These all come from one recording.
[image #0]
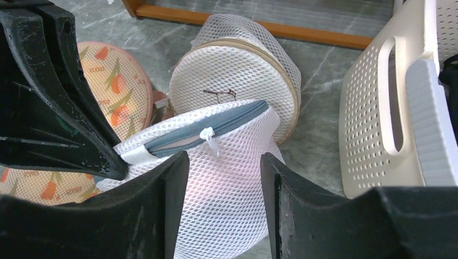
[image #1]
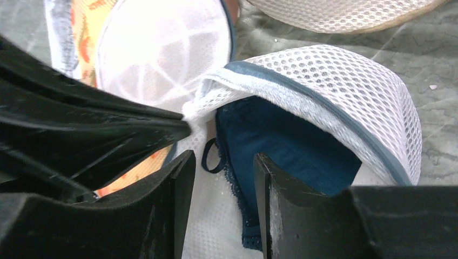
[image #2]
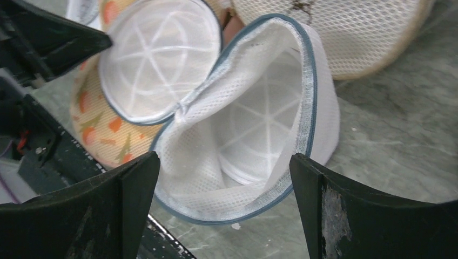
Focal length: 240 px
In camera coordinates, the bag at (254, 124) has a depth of 28.2cm.
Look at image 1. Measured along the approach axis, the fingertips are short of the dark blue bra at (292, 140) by 3.3cm.
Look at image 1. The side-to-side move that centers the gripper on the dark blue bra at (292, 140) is 5.4cm right.
